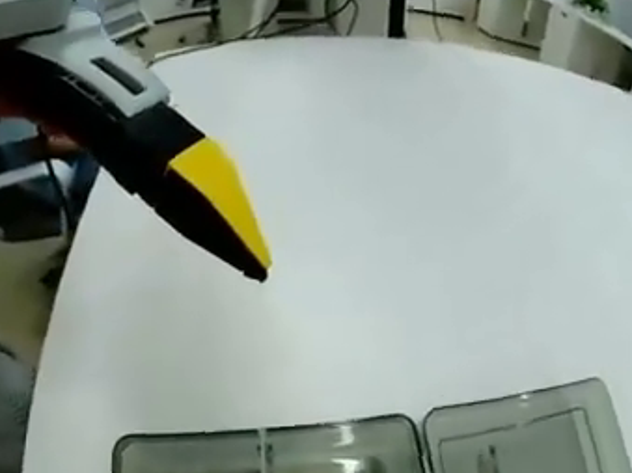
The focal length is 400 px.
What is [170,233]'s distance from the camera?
10.34 inches

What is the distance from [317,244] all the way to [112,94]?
0.548 feet

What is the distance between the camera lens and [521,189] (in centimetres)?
32.1

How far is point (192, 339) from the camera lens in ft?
0.664

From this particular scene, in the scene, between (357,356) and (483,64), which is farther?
(483,64)

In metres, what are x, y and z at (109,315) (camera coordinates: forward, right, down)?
(0.212, -0.125, 0.044)

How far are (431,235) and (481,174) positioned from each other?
0.109 meters

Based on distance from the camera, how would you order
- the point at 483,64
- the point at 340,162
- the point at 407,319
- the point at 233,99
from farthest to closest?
the point at 483,64 → the point at 233,99 → the point at 340,162 → the point at 407,319

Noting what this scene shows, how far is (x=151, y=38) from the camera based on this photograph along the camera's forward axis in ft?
10.641

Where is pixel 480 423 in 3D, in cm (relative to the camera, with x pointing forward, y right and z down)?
(14.4, 7.3, 7.5)

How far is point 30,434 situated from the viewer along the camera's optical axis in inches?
5.98

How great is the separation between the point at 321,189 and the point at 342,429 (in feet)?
0.654

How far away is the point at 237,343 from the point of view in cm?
20.2

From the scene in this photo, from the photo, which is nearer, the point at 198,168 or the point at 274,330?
the point at 198,168

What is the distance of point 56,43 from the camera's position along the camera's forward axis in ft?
0.355

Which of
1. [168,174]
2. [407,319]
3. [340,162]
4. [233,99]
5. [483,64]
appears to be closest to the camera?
[168,174]

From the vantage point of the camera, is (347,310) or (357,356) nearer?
(357,356)

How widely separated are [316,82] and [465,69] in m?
0.254

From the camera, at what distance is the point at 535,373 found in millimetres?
194

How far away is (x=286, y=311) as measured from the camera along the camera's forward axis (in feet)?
0.715

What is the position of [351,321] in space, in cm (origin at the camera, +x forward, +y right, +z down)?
(21.5, 2.0, 4.7)

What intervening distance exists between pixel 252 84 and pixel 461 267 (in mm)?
330

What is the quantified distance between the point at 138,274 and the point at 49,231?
2.430ft
